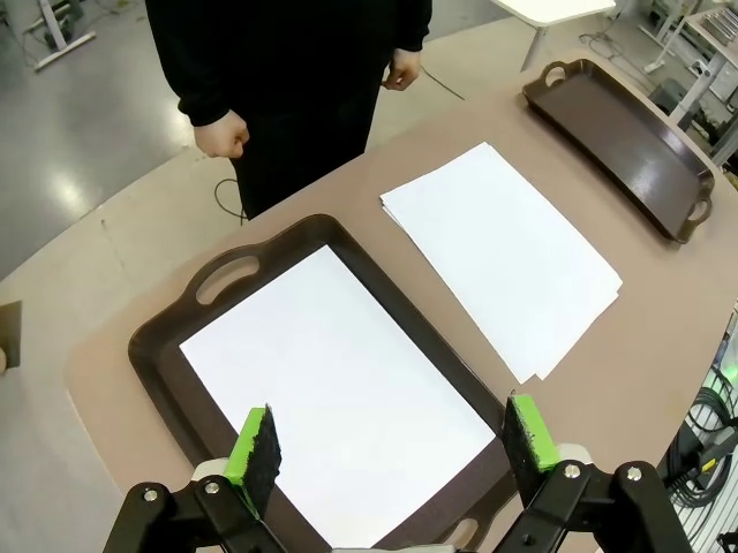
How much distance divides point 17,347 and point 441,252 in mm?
1686

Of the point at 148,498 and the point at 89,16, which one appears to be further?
the point at 89,16

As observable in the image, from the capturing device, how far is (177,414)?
15.88 inches

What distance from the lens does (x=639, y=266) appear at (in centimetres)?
55.2

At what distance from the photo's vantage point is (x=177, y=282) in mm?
463

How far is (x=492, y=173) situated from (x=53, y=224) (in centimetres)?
182.6

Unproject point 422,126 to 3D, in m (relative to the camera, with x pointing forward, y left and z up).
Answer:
(0.605, -0.073, 0.267)

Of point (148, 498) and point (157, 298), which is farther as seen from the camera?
point (157, 298)

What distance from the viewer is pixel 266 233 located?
0.498 meters

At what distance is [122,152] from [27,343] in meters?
0.961

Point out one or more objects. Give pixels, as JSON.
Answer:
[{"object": "wrists", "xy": [403, 68]}]

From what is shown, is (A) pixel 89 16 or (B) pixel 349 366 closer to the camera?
(B) pixel 349 366

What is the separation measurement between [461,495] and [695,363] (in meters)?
0.427

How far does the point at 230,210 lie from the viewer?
1534 millimetres

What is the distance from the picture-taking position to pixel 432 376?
453 millimetres

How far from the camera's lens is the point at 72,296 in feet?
4.389

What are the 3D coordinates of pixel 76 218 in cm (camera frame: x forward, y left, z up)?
(146.0, 130.0, 34.7)

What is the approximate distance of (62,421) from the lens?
116.7 cm
